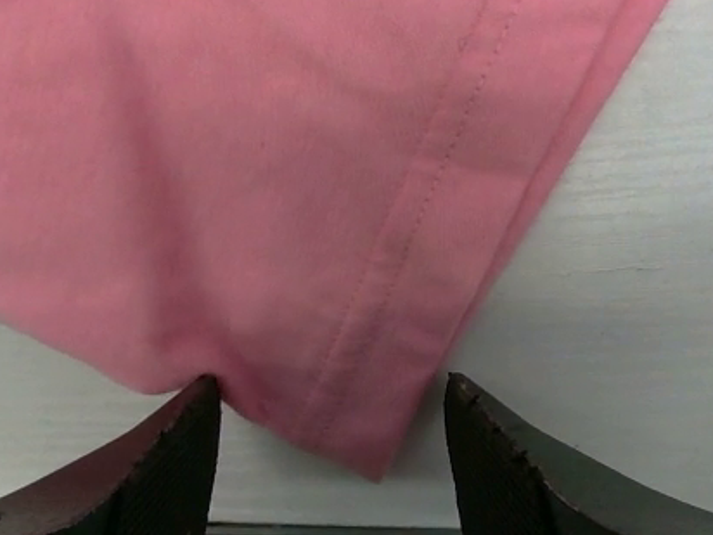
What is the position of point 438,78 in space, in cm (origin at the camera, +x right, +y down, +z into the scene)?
(1.6, -3.6, 13.1)

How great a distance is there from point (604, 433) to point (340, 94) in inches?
3.61

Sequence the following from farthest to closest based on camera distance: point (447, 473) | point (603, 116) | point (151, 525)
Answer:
point (447, 473)
point (603, 116)
point (151, 525)

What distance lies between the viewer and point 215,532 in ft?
0.549

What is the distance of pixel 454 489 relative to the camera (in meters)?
0.156

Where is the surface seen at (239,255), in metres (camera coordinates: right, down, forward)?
(-0.025, -0.003, 0.146)

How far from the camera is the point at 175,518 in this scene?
4.23 inches

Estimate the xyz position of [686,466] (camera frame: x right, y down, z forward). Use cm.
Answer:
(7.2, 4.4, 14.8)

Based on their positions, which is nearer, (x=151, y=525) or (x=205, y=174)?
(x=151, y=525)

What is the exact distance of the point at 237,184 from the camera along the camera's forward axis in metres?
0.142

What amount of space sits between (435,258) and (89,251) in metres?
0.075

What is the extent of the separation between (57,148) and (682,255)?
0.130 meters

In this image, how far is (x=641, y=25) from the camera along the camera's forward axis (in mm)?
124

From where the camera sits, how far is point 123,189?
0.145 metres

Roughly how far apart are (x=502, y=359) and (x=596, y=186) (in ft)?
0.133

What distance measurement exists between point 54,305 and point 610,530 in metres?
0.125

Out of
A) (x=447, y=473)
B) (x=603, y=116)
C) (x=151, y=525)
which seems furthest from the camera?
(x=447, y=473)

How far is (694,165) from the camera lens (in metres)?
0.130

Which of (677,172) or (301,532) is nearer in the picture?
(677,172)

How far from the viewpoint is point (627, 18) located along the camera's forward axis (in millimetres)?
125

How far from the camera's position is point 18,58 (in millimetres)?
139

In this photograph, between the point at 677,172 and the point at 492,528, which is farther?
the point at 677,172
